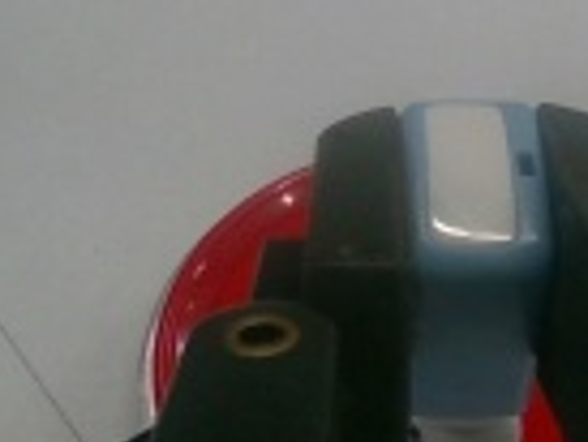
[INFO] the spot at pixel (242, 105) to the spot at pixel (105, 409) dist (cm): 7.2
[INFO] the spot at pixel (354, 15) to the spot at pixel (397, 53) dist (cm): 1.8
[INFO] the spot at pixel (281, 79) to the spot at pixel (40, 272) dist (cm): 6.5
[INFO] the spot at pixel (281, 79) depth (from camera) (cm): 20.5
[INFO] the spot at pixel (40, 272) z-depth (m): 0.179
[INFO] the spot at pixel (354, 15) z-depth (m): 0.216
